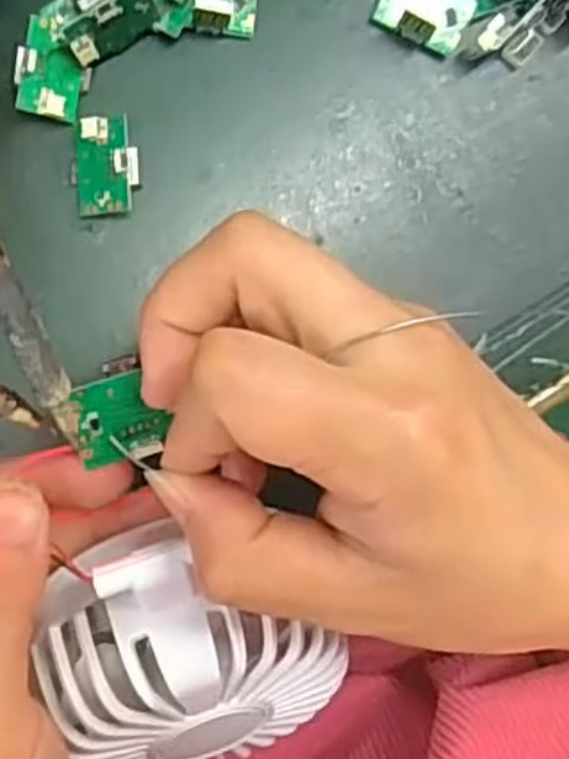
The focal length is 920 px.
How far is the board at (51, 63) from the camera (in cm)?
30.0
